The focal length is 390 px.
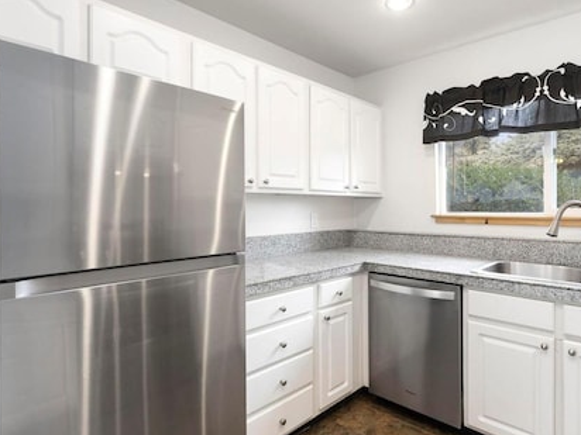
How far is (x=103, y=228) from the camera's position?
119cm

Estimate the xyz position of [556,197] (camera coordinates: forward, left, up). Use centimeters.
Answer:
(223, -164, 12)

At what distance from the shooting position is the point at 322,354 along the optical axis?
2.13 m

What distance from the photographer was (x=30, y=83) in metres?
1.10

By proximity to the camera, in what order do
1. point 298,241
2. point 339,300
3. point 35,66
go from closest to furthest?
1. point 35,66
2. point 339,300
3. point 298,241

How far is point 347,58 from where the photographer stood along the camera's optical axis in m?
2.88

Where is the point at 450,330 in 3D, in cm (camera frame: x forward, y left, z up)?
(196, -85, -59)

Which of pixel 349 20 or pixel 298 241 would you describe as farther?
pixel 298 241

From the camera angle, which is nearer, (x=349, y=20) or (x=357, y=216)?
(x=349, y=20)

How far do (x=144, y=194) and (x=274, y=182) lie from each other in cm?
105

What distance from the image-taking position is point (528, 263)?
7.17 feet

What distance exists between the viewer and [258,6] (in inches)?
86.8

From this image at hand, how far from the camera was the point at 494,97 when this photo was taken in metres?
2.39

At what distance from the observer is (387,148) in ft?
10.00

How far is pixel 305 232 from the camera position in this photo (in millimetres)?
2877

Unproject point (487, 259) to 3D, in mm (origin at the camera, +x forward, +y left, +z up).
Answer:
(2383, -1279, -275)

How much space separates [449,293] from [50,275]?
1718mm

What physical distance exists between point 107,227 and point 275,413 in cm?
124

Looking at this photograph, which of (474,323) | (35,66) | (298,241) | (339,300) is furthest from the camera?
(298,241)

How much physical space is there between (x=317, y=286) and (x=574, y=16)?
2.13 m

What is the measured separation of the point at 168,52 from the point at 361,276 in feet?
5.17

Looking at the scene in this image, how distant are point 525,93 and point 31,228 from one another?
99.9 inches

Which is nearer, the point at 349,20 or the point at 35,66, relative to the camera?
the point at 35,66
